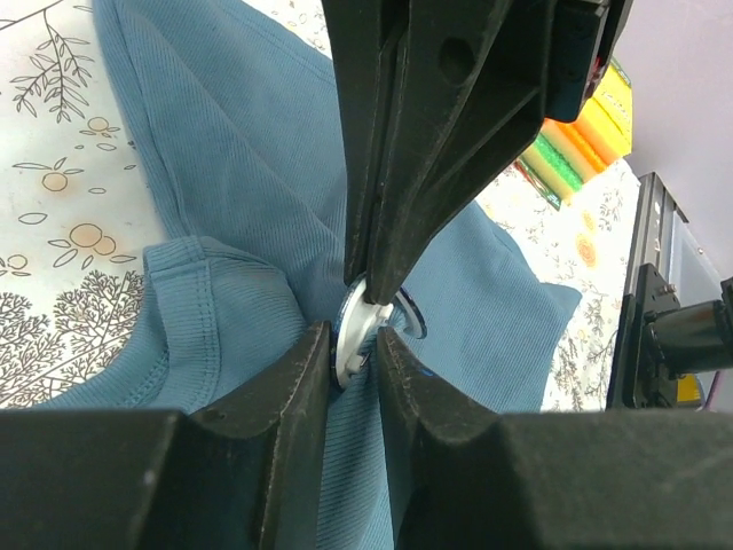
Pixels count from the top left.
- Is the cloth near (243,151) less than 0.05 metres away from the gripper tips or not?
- no
